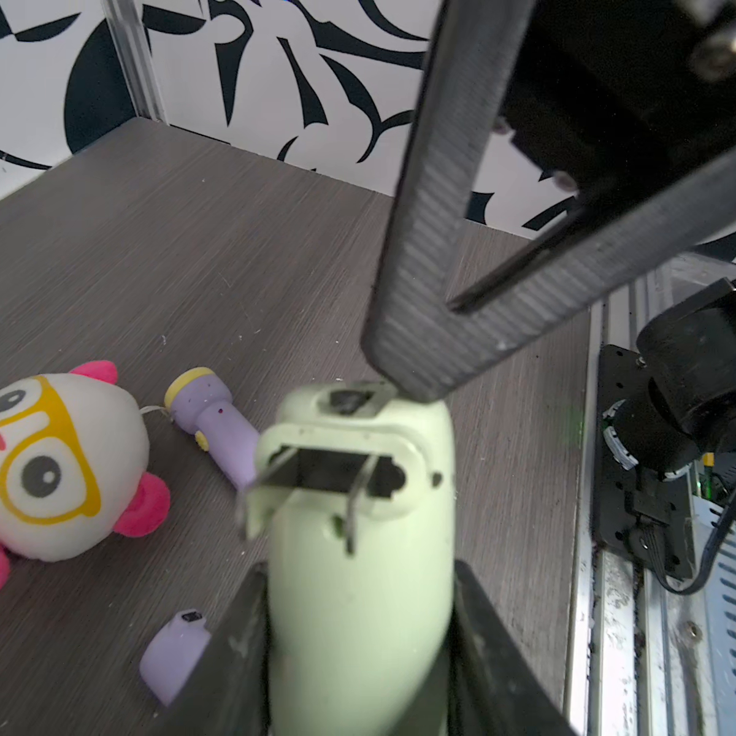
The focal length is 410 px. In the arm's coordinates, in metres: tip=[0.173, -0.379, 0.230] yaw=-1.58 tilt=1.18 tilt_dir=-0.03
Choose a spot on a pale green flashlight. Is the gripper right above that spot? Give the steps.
Pale green flashlight: at (359, 573)
Spot straight below the gripper: (352, 586)
Gap right in the picture ≈ -0.001 m
Gap up in the picture ≈ -0.006 m (measured in the arm's xy plane; from this camera angle, the point appears above the landing spot)
Picture right, in the arm's axes = (cos(yaw), sin(yaw)) = (cos(-1.58), sin(-1.58)) = (-0.009, -1.000)
Picture up, in the arm's axes = (-sin(yaw), cos(yaw)) = (1.000, -0.009)
Move = gap right · picture right + gap up · picture up = -0.001 · (-0.009, -1.000) + (-0.006) · (1.000, -0.009) = (-0.006, 0.001) m
Goal = tip + move = (0.173, -0.379) + (-0.006, 0.001) = (0.167, -0.378) m
Distance to move = √((-0.006)² + 0.001²) = 0.006 m
Lined up (within 0.02 m)? 0.006 < 0.02, so yes
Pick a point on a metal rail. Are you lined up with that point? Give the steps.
Metal rail: at (605, 573)
Spot straight below the gripper: (352, 586)
Gap right in the picture ≈ 0.202 m
Gap up in the picture ≈ 0.061 m
Picture right, in the arm's axes = (cos(yaw), sin(yaw)) = (cos(-1.58), sin(-1.58)) = (-0.009, -1.000)
Picture up, in the arm's axes = (-sin(yaw), cos(yaw)) = (1.000, -0.009)
Move = gap right · picture right + gap up · picture up = 0.202 · (-0.009, -1.000) + 0.061 · (1.000, -0.009) = (0.059, -0.203) m
Goal = tip + move = (0.173, -0.379) + (0.059, -0.203) = (0.232, -0.582) m
Distance to move = √(0.059² + (-0.203)²) = 0.211 m
Lined up (within 0.02 m)? 0.211 ≥ 0.02, so no
